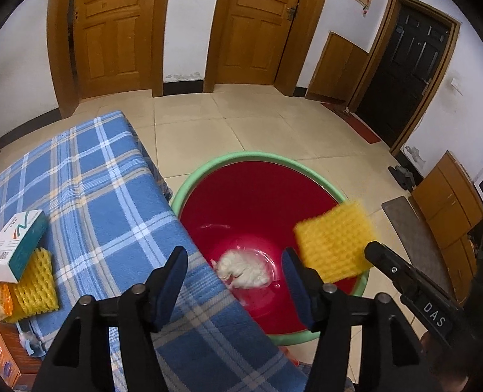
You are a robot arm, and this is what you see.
From the viewpoint of this photo, the tablecloth at (90, 187) is 16.6 centimetres away.
From the viewpoint of this photo, the surface at (189, 329) is 11.2 centimetres away.
From the viewpoint of this photo, the surface at (197, 364) is 9.7 centimetres away.
From the viewpoint of this photo, the surface at (112, 251) is 13.4 centimetres away.
From the viewpoint of this photo, the surface at (332, 171) is 120.6 centimetres away.
